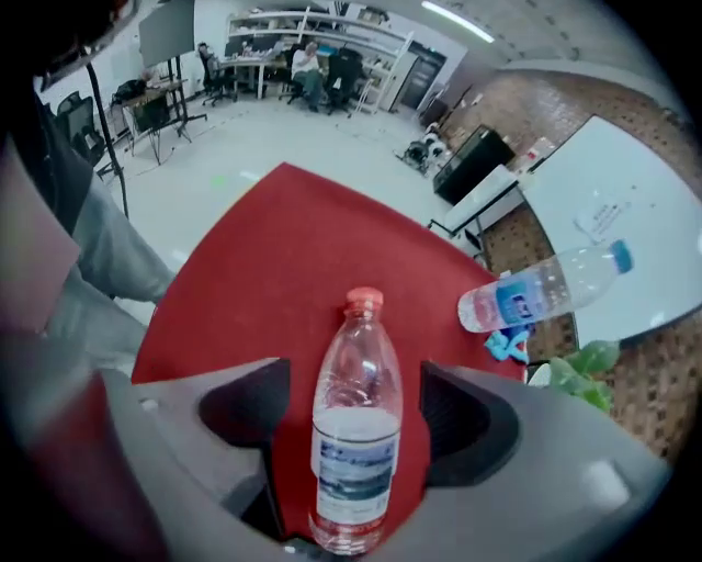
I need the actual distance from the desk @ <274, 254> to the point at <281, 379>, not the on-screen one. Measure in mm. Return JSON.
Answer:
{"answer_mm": 136}
